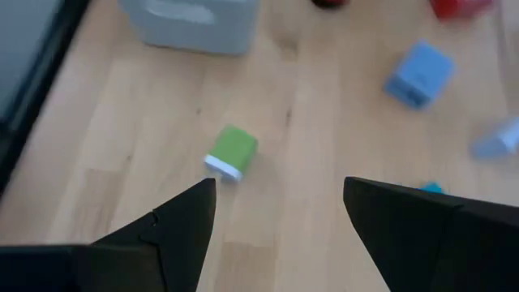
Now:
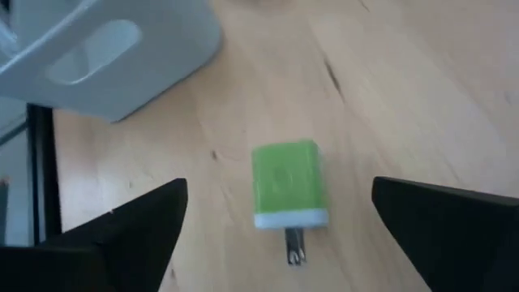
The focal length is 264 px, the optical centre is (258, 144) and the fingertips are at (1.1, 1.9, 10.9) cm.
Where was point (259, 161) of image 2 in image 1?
[227, 131]
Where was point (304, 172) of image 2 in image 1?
[244, 151]
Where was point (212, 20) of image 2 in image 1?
[250, 37]
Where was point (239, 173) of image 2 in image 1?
[207, 129]
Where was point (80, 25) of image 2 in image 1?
out of view
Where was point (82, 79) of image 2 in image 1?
[160, 16]
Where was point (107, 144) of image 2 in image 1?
[125, 54]
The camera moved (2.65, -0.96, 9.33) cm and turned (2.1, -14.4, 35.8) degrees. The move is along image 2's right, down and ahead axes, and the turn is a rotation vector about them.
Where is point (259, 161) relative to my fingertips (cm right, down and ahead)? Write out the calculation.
Same point in image 1: (227, 131)
Lens distortion: small
Corrected for the turn = (227, 131) rotated by (-2.1, 14.4, -35.8) degrees = (291, 141)
Parallax in x = 291 − 259 = 32 px
Pixels from centre = 291 − 258 = 33 px
Depth = (focal length × move right − pixels from centre × move ahead) ÷ parallax = (264 × 2.65 − 33 × 9.33) ÷ 32 = (699.6 − 307.89) ÷ 32 = 391.71 ÷ 32 = 12.2 cm
Right of the camera = (x − centre x) × depth ÷ focal length = (259 − 258) × 12.2 ÷ 264 = 0.0 cm
Down from the camera = (y − centre y) × depth ÷ focal length = (161 − 144) × 12.2 ÷ 264 = 0.8 cm
Offset = (right, down, depth) − fingertips = (0.0, 0.8, 12.2) − (1.1, 1.9, 10.9) = (-1.1, -1.1, 1.3) cm
Between the fingers? no
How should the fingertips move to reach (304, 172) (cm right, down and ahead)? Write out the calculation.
Same point in image 1: (244, 151)
Lens distortion: small
Corrected for the turn = (244, 151) rotated by (-2.1, 14.4, -35.8) degrees = (317, 147)
Parallax in y = 147 − 172 = -25 px
Pixels from centre = 147 − 144 = 3 px
Depth = (focal length × move down − pixels from centre × move ahead) ÷ parallax = (264 × (-0.96) − 3 × 9.33) ÷ (-25) = (-253.44 − 27.99) ÷ (-25) = -281.43 ÷ (-25) = 11.3 cm
Right of the camera = (x − centre x) × depth ÷ focal length = (304 − 258) × 11.3 ÷ 264 = 2.0 cm
Down from the camera = (y − centre y) × depth ÷ focal length = (172 − 144) × 11.3 ÷ 264 = 1.2 cm
Offset = (right, down, depth) − fingertips = (2.0, 1.2, 11.3) − (1.1, 1.9, 10.9) = (0.9, -0.7, 0.4) cm
Between the fingers? maybe
